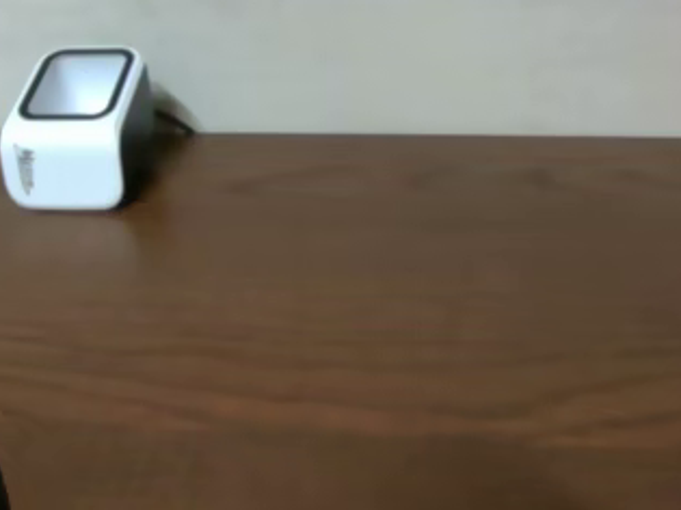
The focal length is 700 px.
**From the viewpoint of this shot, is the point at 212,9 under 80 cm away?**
Yes

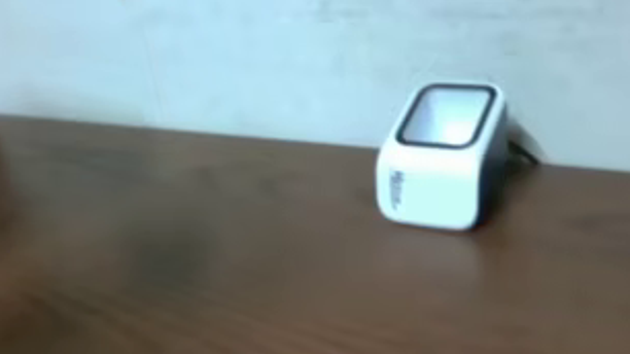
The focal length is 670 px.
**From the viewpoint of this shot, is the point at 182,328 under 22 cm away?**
No

